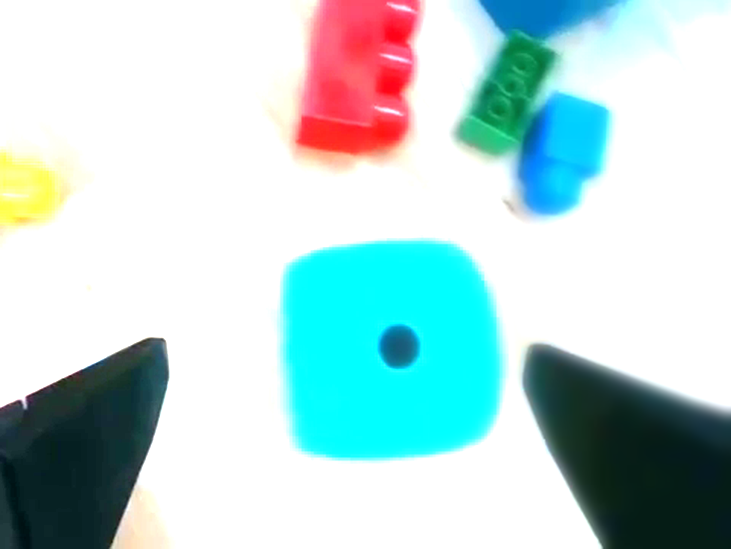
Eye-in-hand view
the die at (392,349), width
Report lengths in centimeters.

8 centimetres

